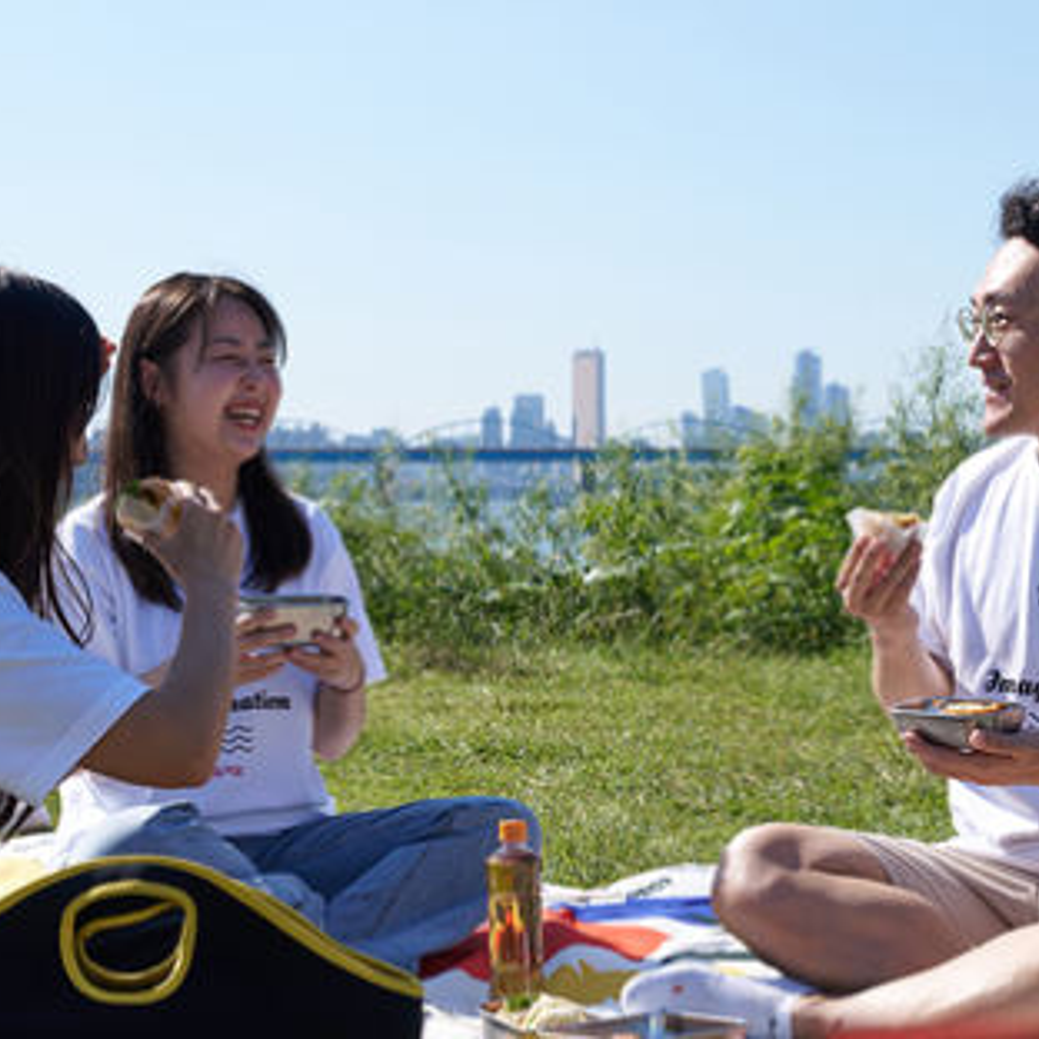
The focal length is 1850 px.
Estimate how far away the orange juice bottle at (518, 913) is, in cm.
334.0
